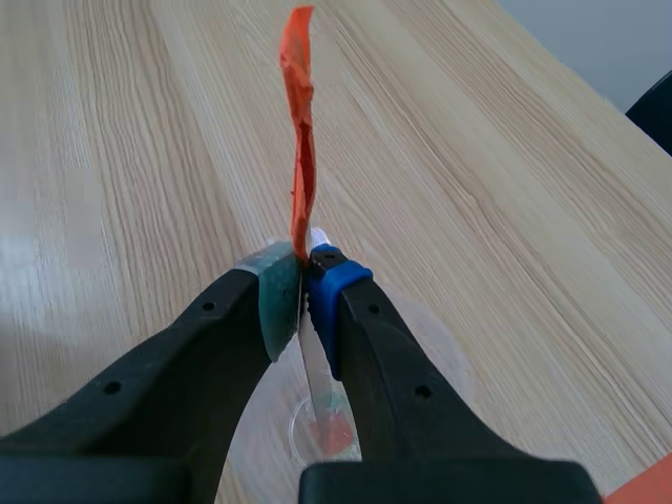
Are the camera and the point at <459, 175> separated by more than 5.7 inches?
yes
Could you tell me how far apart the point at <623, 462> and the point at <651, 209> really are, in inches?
About 8.4 inches.
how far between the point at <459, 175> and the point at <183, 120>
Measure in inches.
It comes to 9.0 inches.
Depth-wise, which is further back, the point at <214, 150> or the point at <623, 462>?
The point at <214, 150>.
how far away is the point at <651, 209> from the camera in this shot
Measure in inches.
It's about 13.4 inches away.
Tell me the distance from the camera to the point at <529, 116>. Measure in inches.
It's roughly 15.2 inches from the lens.
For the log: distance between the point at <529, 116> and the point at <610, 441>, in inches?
Around 11.1 inches.
